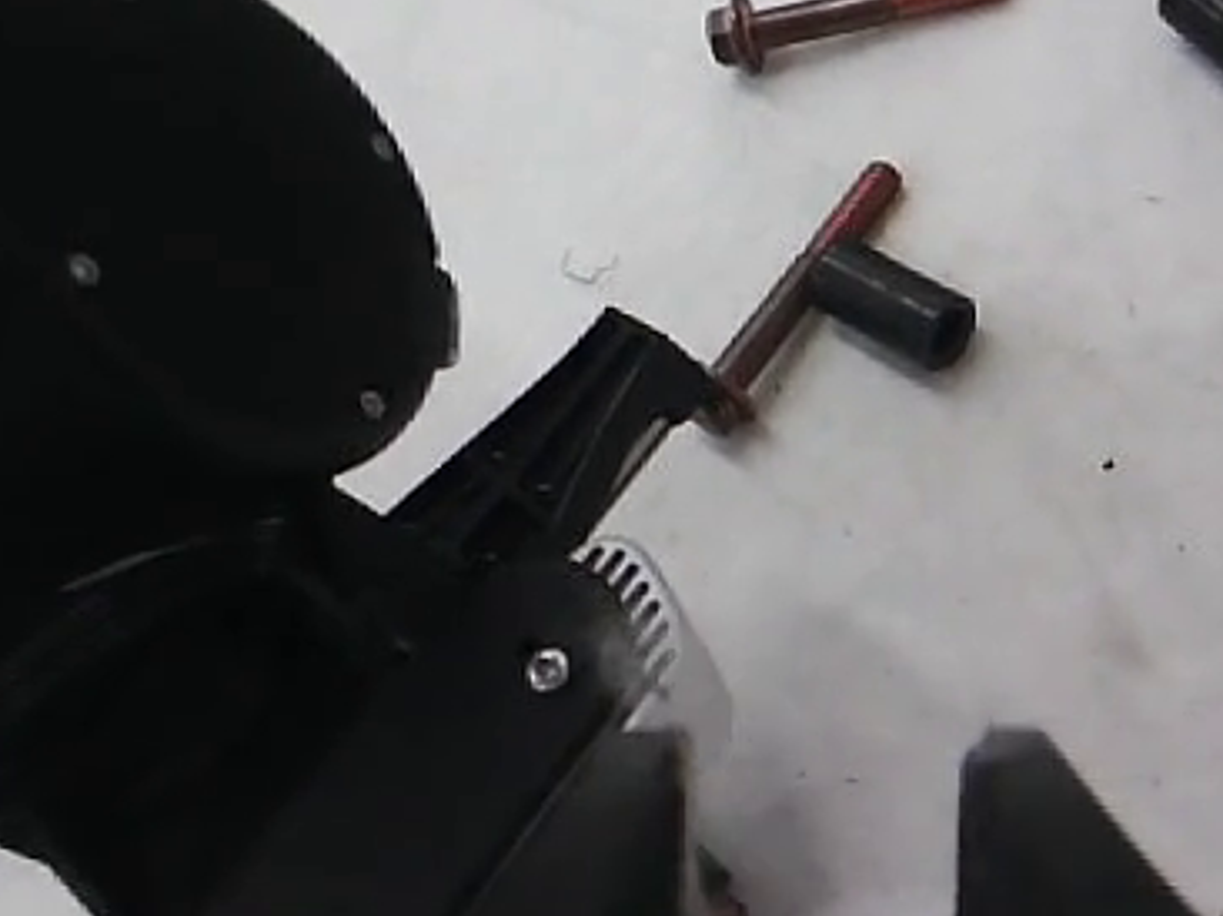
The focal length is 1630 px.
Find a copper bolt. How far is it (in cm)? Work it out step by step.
Location: (750, 31)
Edges: (710, 37), (999, 2)
Apparent size = √((999 − 710)² + (37 − 2)²) = 291 px
Physical size ≈ 7.1 cm
Depth = focal length × physical size / apparent size = 1630 × 7.1 / 291 = 39.8 cm
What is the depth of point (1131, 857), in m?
0.10
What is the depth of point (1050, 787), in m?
0.11
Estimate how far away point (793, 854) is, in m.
0.32
